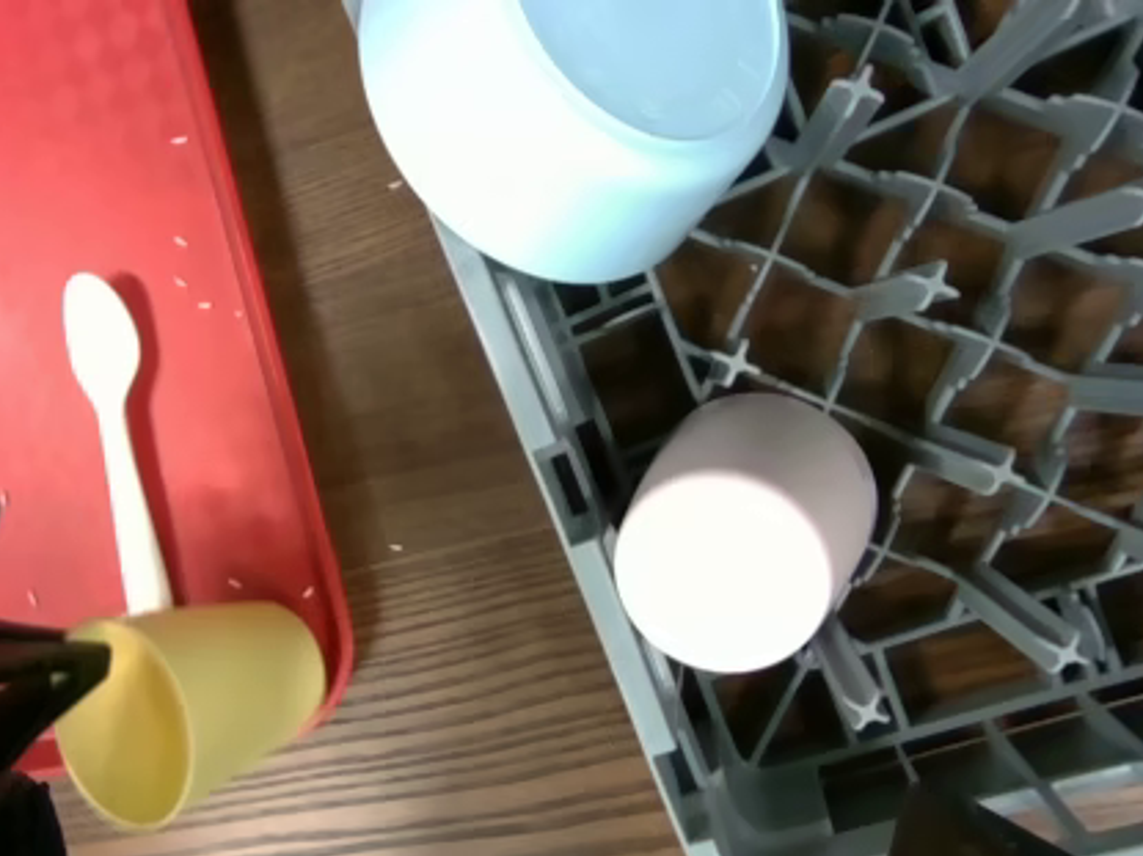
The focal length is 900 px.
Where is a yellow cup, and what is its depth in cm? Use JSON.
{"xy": [207, 697], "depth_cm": 30.0}
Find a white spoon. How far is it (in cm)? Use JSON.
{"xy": [97, 317], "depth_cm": 37.2}
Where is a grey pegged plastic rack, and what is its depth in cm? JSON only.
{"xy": [1020, 251], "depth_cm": 28.7}
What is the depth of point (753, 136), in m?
0.23
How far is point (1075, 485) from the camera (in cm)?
31.1
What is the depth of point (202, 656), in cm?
30.8
